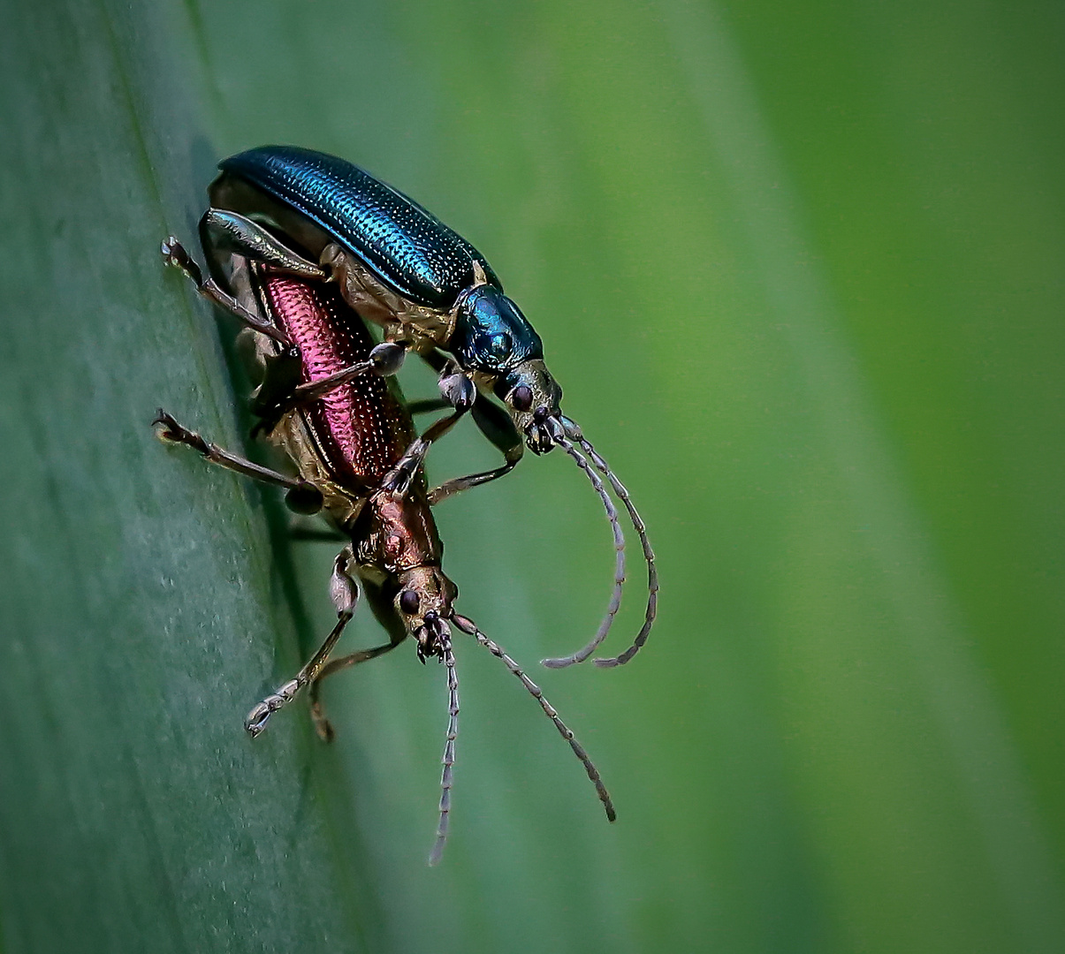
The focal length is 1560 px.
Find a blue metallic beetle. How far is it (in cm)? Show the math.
Location: (406, 307)
Edge pixels: (228, 159), (654, 564)
Size in pixels = sqrt((654 - 228)**2 + (564 - 159)**2) = 588 px
Actual size ~ 1.1 cm
Depth = focal length * actual size / size in pixels = 1560 * 1.1 / 588 = 2.9 cm
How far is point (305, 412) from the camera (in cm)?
2.9
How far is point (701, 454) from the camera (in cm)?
3.3
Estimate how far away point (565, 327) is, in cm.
3.3
